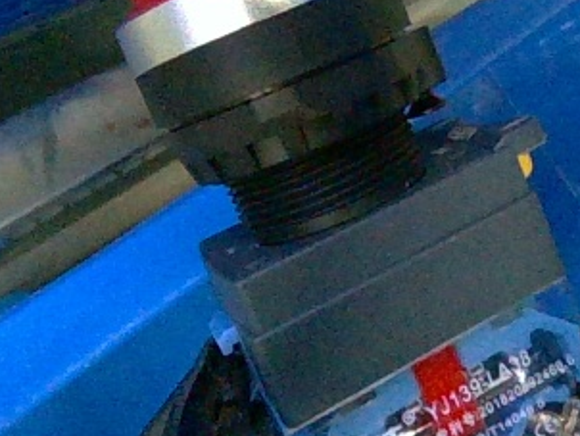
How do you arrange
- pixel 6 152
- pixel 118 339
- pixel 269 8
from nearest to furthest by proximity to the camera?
pixel 269 8
pixel 118 339
pixel 6 152

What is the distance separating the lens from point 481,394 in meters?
0.081

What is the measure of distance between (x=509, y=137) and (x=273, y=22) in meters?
0.030

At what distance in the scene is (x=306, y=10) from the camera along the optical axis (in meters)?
0.071

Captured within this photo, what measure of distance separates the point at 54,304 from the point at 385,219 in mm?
100

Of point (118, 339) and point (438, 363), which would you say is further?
point (118, 339)

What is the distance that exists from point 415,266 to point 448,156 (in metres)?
0.014

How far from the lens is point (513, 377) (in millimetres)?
82

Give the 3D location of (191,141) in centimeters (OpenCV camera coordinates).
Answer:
(-1.0, -0.8, 7.8)

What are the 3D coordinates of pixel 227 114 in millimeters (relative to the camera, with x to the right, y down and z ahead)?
(-6, -10, 74)

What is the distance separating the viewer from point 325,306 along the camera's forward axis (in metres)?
0.077

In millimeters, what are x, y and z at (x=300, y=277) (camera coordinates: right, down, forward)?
(1, 6, 77)

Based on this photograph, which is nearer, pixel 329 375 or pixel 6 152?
pixel 329 375

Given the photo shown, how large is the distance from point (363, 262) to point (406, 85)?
0.018 metres

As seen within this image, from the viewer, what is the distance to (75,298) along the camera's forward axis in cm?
16.0

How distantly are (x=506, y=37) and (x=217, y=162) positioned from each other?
0.180 m

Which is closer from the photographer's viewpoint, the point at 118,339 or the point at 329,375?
the point at 329,375

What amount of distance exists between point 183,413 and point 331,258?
22mm

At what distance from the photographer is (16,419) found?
0.149 m

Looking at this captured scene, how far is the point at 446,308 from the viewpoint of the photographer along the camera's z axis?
3.11 inches

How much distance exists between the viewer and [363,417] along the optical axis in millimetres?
79

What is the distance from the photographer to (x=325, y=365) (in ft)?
0.256

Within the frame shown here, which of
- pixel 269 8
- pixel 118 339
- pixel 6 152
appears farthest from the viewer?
pixel 6 152
